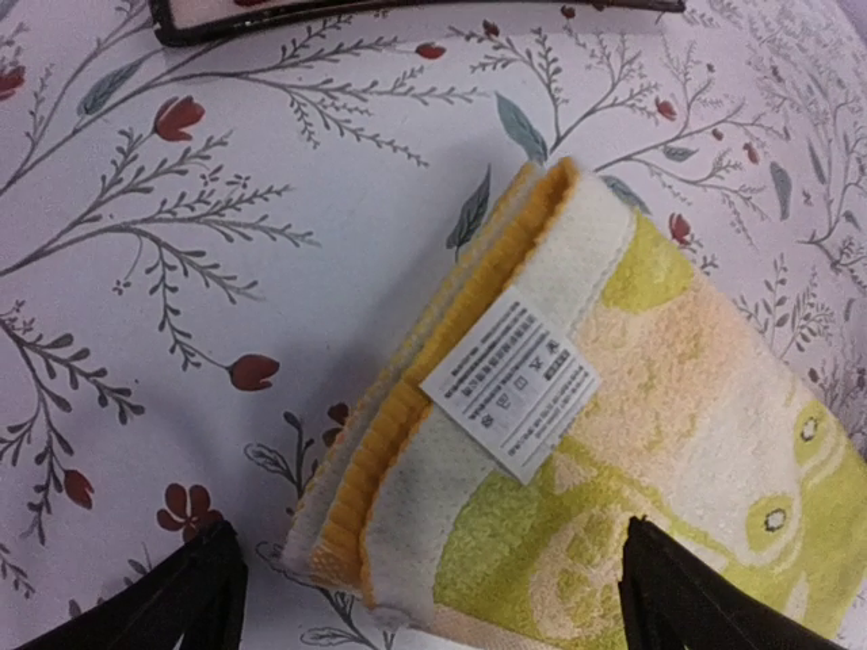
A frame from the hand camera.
Does the left side of the frame lie nearer to the towel at column 699, row 439 than the right side does?
No
Which way should the towel at column 699, row 439 slide to reach the nearer side edge of the photo, right or left?
Right
